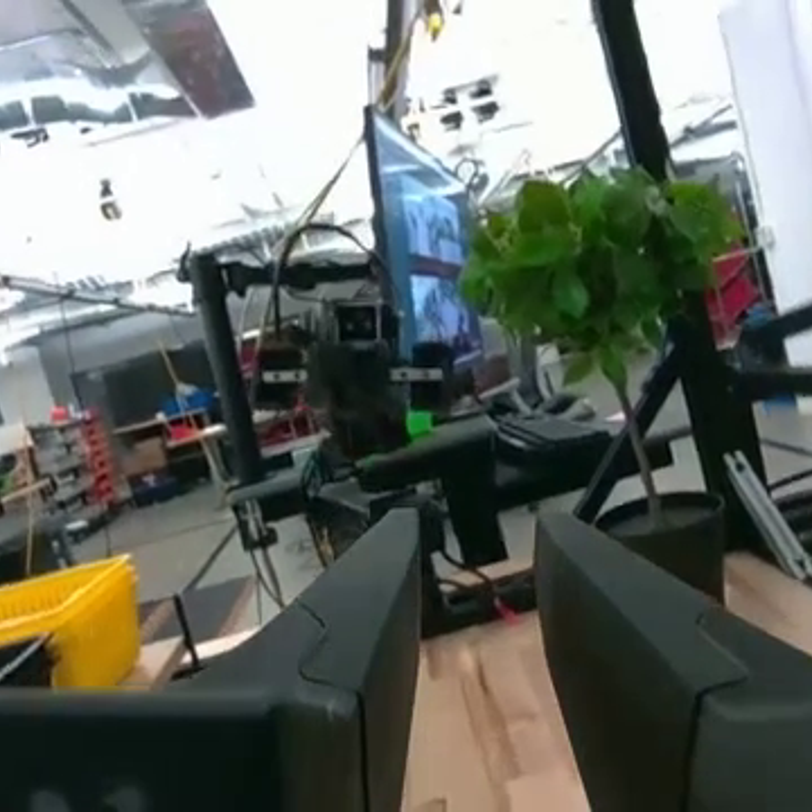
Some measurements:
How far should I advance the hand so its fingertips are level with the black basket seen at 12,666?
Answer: Looks like 8.3 inches.
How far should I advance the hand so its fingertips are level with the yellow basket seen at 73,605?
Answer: Looks like 11.4 inches.
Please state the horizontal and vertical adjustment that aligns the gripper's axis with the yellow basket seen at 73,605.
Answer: The alignment correction needed for the yellow basket seen at 73,605 in the tool frame is 8.8 inches to the left and 8.4 inches down.
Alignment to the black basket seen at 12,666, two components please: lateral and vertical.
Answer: I'd say 8.6 inches to the left and 7.7 inches down.
